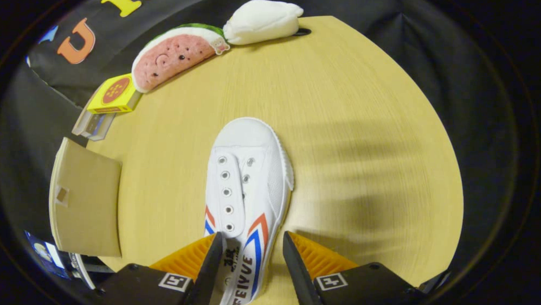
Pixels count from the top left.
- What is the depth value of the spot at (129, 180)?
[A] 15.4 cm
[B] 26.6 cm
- [B] 26.6 cm
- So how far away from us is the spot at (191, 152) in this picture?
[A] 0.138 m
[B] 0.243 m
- [B] 0.243 m
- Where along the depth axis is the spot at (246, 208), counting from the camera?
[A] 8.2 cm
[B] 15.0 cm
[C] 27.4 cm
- [B] 15.0 cm
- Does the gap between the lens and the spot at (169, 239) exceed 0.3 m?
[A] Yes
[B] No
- [B] No
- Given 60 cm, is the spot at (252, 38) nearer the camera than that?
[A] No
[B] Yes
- [B] Yes
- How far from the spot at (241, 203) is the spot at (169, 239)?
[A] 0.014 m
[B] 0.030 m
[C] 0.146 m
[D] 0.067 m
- [C] 0.146 m
